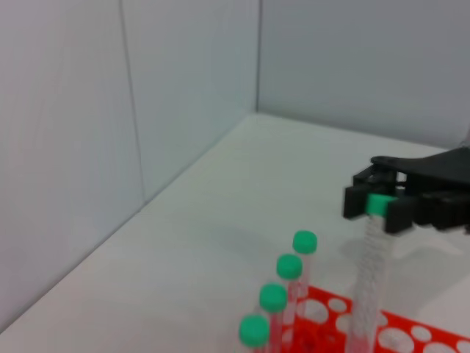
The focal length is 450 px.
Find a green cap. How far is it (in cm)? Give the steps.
Position in the image: (253, 331)
Edges: (239, 331), (269, 331)
Size in the image = 269 - 239 = 30 px
Real size ≈ 2.1 cm
Distance from the camera = focal length * real size / size in the image = 450 * 2.1 / 30 = 31.5 cm
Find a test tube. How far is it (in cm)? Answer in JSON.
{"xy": [273, 294], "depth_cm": 33.4}
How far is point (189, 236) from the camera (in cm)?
57.5
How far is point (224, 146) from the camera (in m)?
0.784
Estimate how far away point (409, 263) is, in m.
0.540
